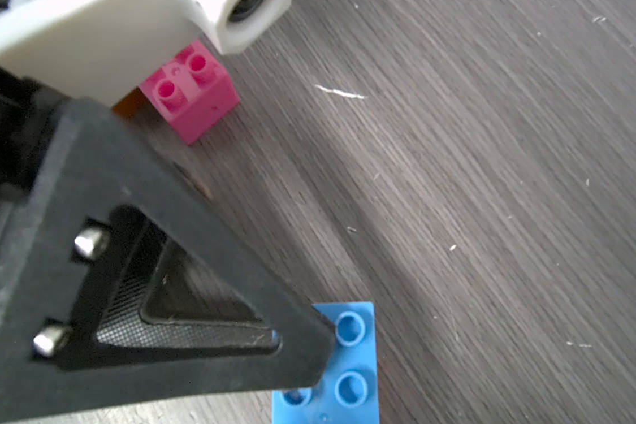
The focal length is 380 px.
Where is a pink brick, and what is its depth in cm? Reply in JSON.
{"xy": [187, 90], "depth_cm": 15.6}
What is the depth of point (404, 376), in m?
0.146
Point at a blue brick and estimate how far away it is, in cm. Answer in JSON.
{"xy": [323, 417], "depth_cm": 10.7}
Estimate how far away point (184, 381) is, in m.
0.094
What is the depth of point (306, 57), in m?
0.178
